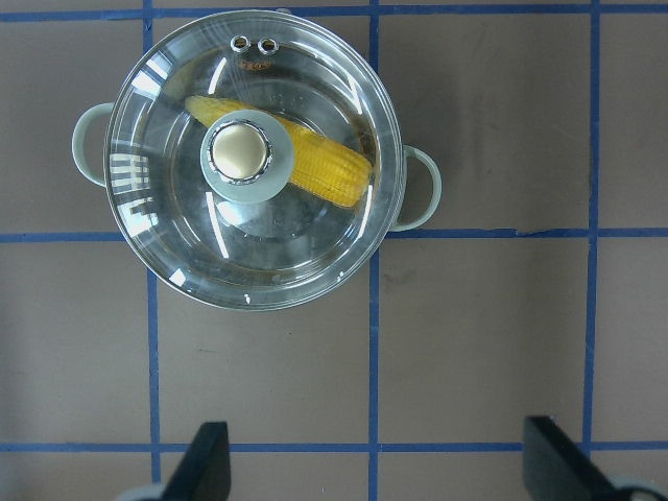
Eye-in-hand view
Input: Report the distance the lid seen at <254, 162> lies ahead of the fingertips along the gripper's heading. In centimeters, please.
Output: Looks like 17.9 cm.
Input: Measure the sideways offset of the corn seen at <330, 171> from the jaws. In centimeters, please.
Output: Estimate: 1.8 cm left.
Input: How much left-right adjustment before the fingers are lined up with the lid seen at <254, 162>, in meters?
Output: About 0.069 m left, I think.
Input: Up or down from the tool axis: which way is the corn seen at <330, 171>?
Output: Go up.
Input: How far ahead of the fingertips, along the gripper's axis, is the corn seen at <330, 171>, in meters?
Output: Around 0.275 m to go.
